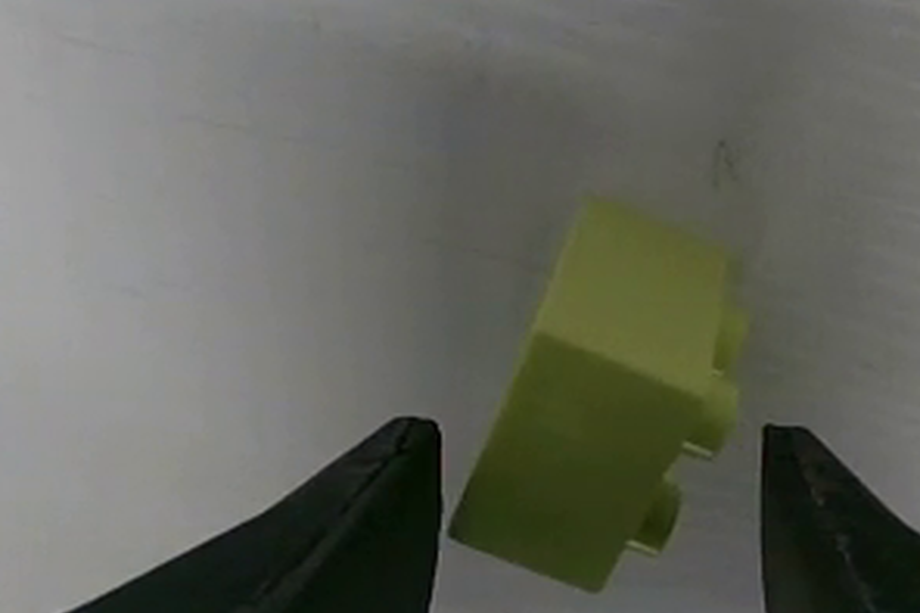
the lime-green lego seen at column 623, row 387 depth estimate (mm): 127
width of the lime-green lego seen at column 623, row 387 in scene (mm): 24
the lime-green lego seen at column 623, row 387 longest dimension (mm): 43
